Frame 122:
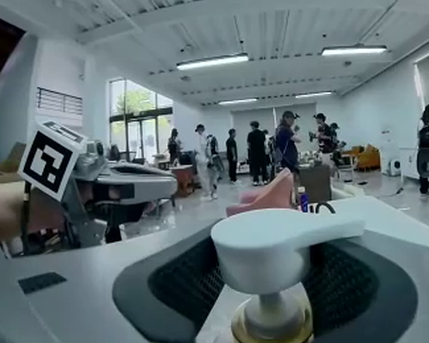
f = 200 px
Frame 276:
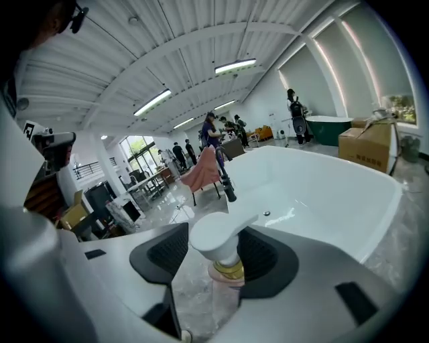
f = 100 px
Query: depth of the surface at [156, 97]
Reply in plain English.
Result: Approximately 1.98 m.
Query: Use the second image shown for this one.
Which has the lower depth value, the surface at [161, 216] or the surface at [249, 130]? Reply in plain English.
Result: The surface at [161, 216] is nearer.
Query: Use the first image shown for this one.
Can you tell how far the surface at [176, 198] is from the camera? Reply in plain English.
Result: 5.13 m or so.
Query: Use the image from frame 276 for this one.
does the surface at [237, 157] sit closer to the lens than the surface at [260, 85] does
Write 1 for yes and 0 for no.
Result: 1
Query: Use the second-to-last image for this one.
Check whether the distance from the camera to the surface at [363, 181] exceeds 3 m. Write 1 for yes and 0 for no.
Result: 1
